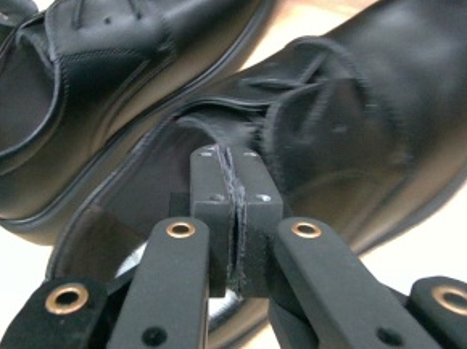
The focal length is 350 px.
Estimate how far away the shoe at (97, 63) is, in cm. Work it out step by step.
Actual span ≈ 8.2 cm
Edges: (50, 8), (143, 115)
Span in the image = √((143 - 50)² + (115 - 8)²) = 142 px
Distance = focal length · actual span / span in the image = 350 · 8.2 / 142 = 20.2 cm
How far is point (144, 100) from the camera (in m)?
0.221
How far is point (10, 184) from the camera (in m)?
0.191
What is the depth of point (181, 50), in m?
0.218
